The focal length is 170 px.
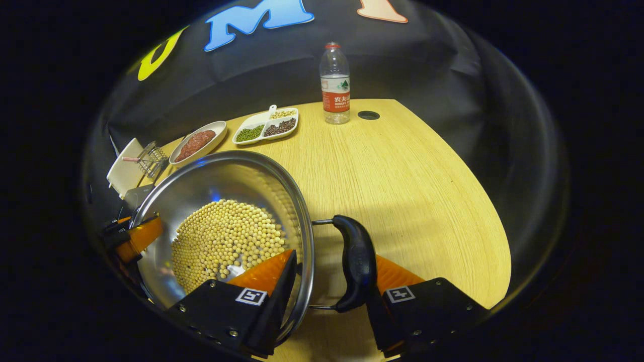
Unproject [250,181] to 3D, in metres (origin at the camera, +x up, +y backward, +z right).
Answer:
(0.005, -0.191, -0.092)

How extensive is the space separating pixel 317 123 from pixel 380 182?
0.728ft

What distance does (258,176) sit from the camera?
0.18 metres

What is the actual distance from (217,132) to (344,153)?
1.299 feet

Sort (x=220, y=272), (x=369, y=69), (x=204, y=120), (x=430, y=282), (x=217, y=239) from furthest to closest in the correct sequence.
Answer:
(x=204, y=120)
(x=369, y=69)
(x=217, y=239)
(x=220, y=272)
(x=430, y=282)

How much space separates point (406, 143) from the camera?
267mm

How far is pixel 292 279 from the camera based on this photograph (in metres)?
0.10

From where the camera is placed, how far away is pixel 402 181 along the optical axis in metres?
0.21

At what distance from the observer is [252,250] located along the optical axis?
0.16 m

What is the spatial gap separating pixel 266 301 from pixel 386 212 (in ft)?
0.53

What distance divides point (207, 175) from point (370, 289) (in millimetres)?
251

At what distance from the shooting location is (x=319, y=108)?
408mm

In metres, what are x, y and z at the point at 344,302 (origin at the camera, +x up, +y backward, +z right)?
(-0.086, -0.076, 0.014)

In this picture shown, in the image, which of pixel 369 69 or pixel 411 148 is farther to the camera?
pixel 369 69

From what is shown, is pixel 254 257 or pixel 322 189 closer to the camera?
pixel 254 257

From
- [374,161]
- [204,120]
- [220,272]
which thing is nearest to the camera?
[220,272]

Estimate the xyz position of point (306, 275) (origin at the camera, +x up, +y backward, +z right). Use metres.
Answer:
(-0.067, -0.089, -0.011)

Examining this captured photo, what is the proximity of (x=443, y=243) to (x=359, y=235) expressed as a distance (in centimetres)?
12.0

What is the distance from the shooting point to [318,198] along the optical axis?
20.5cm

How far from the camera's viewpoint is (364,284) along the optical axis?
0.08m

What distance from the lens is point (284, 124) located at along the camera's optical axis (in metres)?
0.34

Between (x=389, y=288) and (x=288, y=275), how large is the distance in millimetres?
67

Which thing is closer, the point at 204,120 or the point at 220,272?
the point at 220,272
